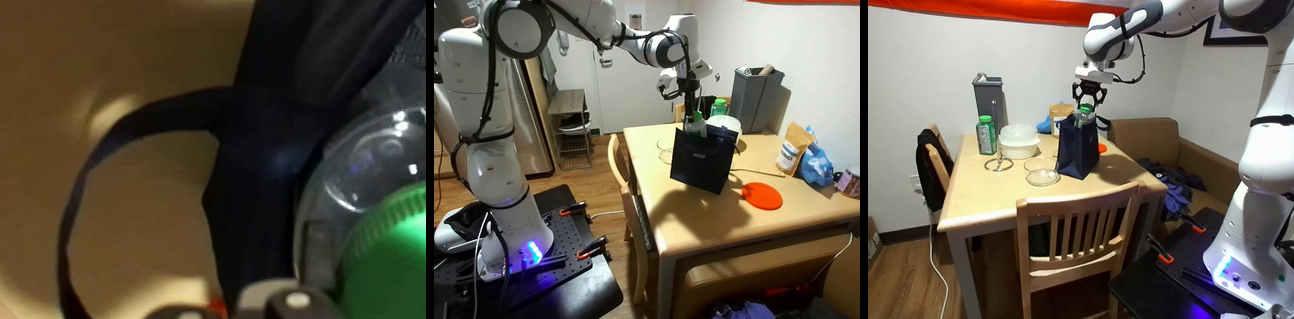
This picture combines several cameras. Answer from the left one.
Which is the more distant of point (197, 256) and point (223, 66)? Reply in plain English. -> Point (197, 256) is farther.
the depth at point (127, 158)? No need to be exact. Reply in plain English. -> Maybe 49 cm.
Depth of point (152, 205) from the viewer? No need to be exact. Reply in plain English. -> The depth is 51 cm.
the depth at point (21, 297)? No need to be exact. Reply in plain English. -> The depth is 55 cm.
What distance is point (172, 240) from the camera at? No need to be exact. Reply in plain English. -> Approximately 52 cm.
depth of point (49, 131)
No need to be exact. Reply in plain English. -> Point (49, 131) sits about 48 cm away.
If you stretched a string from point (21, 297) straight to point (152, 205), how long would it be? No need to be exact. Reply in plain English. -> Approximately 13 cm.
